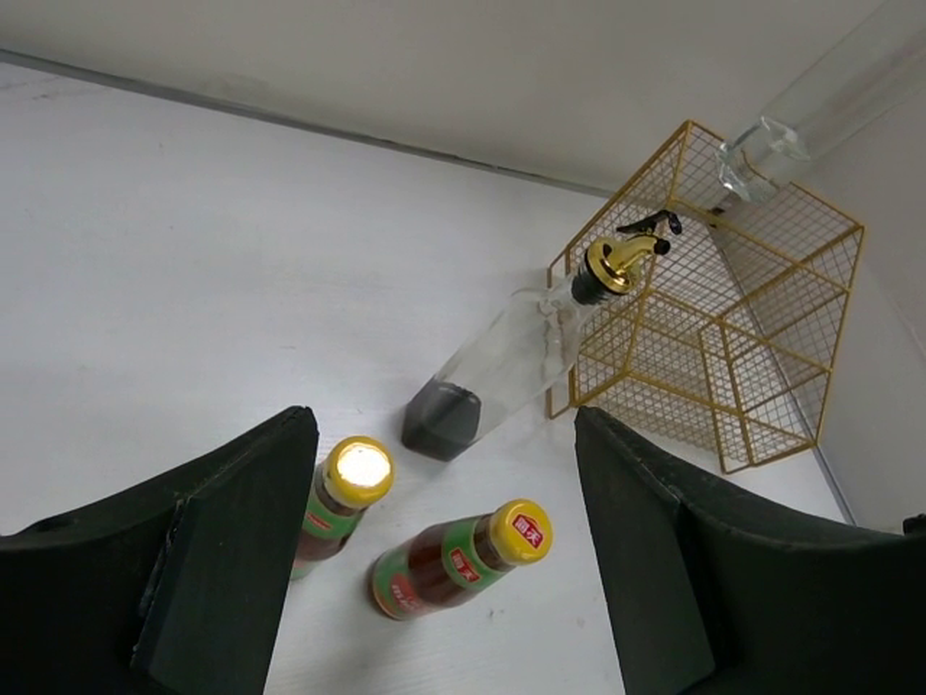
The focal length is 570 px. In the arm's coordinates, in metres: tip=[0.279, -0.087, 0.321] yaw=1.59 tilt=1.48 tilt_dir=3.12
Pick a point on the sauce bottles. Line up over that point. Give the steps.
Sauce bottles: pixel (342, 500)
Where the gripper would land: (255, 606)
Offset right in the image ~ 0.008 m
Offset up in the image ~ 0.022 m
Image right, in the arm's axes = (cos(yaw), sin(yaw)) = (cos(1.59), sin(1.59)) = (-0.019, 1.000)
Image up, in the arm's axes = (-sin(yaw), cos(yaw)) = (-1.000, -0.019)
Move = offset right * image right + offset up * image up = 0.008 * (-0.019, 1.000) + 0.022 * (-1.000, -0.019) = (-0.022, 0.008) m
New position = tip + move = (0.279, -0.087) + (-0.022, 0.008) = (0.257, -0.079) m
Distance to move = sqrt((-0.022)**2 + 0.008**2) = 0.023 m
Already lined up (within 0.02 m)? 0.023 >= 0.02, so no
